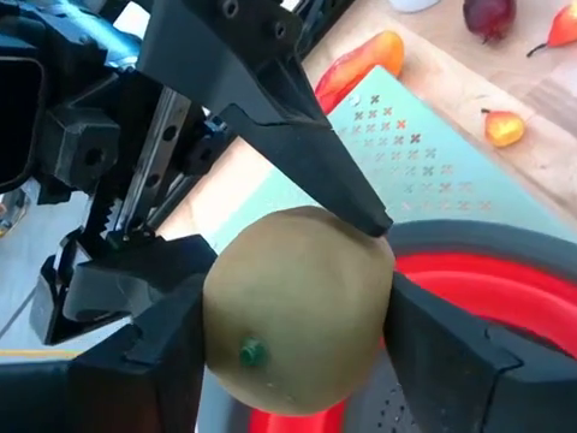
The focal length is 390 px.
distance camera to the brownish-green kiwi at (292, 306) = 0.078 m
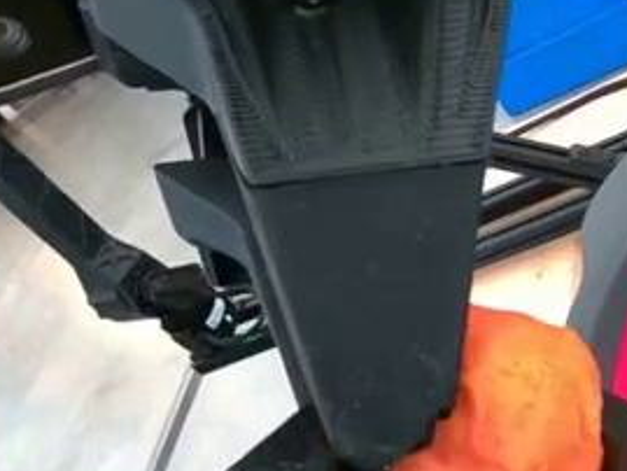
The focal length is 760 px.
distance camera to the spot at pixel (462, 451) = 0.081 m
